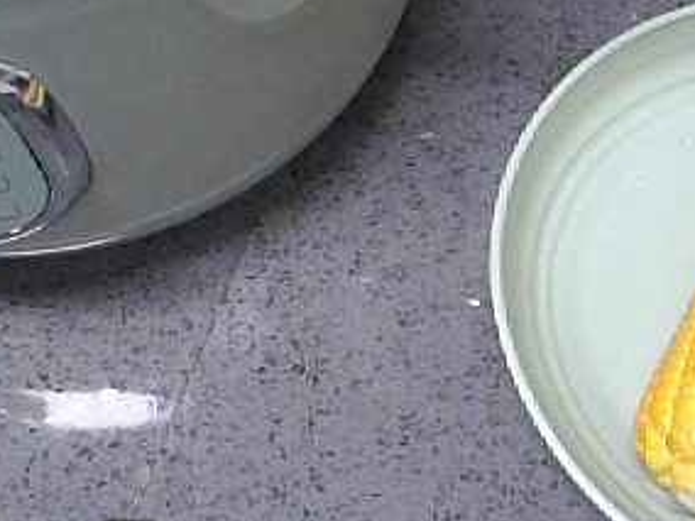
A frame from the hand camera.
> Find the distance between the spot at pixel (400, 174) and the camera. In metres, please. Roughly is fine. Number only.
0.39
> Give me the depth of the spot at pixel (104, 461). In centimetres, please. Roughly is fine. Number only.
35
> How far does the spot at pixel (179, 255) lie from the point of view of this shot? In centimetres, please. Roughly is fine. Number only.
38
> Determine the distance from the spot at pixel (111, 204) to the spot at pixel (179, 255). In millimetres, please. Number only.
56
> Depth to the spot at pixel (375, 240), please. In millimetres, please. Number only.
379
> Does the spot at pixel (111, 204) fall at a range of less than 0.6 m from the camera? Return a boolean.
true
